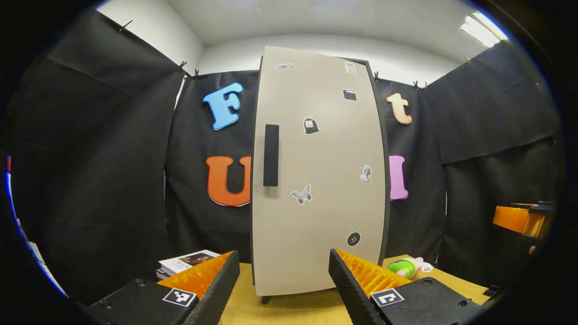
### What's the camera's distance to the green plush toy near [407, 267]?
448 millimeters.

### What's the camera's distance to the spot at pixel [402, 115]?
1041 millimeters.

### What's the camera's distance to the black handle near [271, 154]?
368 millimeters.

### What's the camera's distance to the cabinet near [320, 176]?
392 millimeters.

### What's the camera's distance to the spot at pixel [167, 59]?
828 millimeters.

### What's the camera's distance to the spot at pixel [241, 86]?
1114 millimeters.

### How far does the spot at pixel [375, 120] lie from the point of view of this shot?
466 millimeters.

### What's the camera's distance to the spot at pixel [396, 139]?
1001 millimeters.

